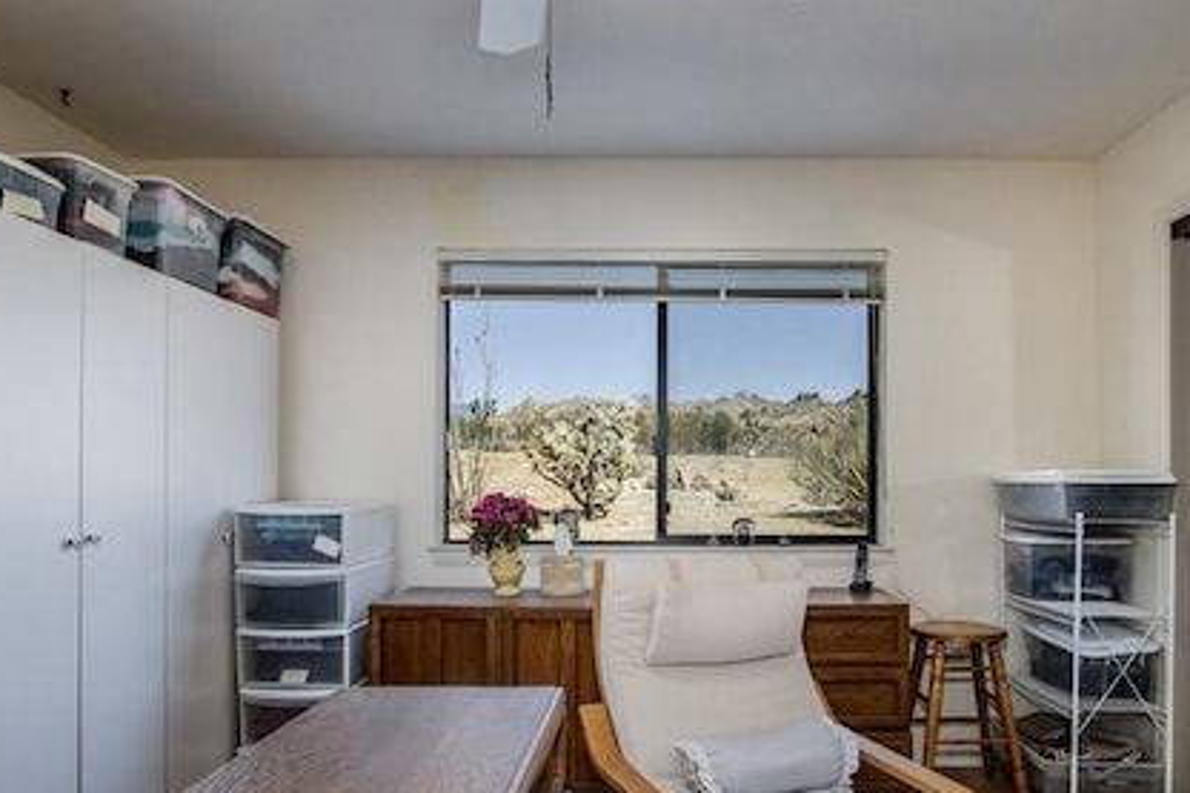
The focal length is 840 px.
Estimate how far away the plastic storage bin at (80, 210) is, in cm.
251.8
